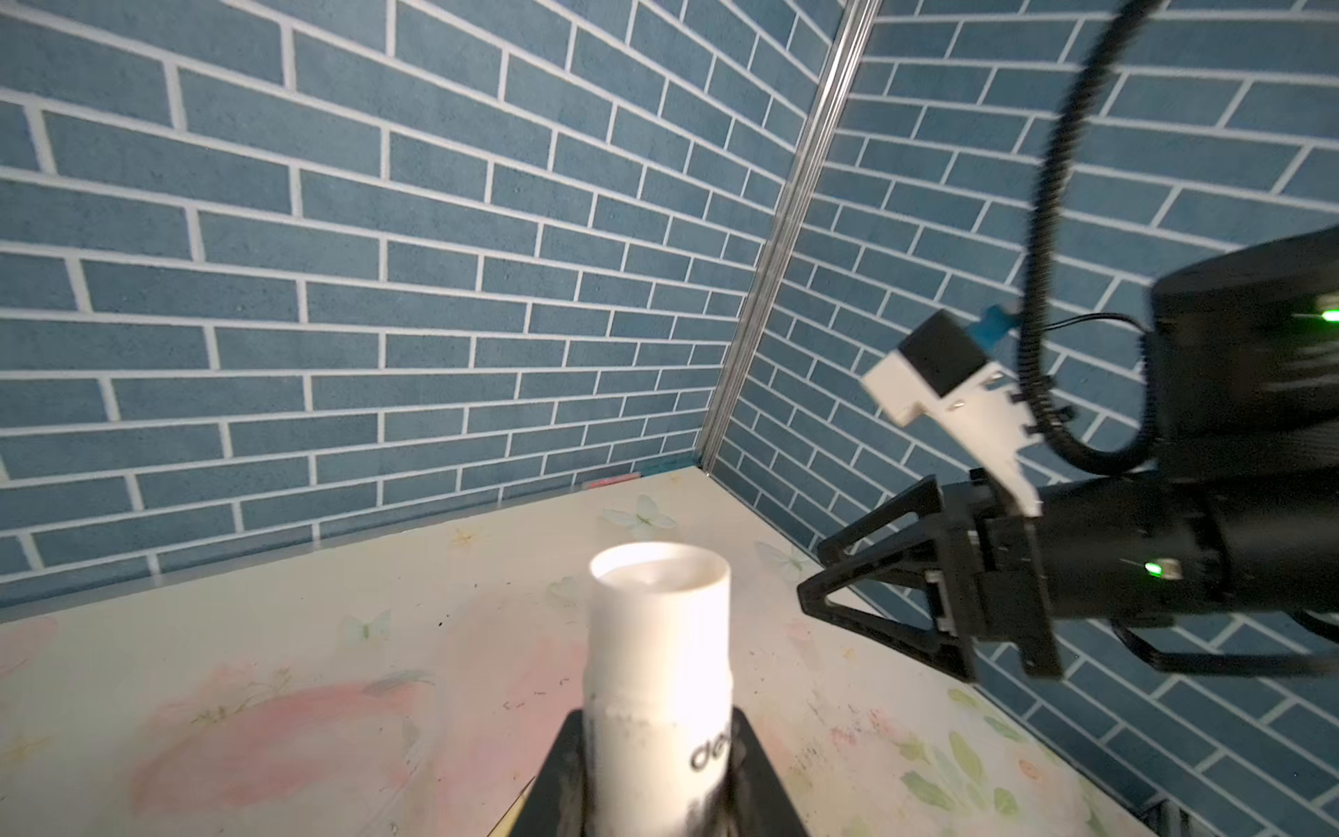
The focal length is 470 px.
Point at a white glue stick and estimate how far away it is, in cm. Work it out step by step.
Pixel: (657, 667)
Edges: (584, 689), (731, 689)
Span in pixels = 731 - 584 = 147 px
Actual span ≈ 2.4 cm
Depth = focal length * actual span / span in pixels = 470 * 2.4 / 147 = 7.7 cm
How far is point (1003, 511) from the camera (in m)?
0.206
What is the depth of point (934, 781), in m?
0.470
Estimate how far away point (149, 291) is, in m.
0.349
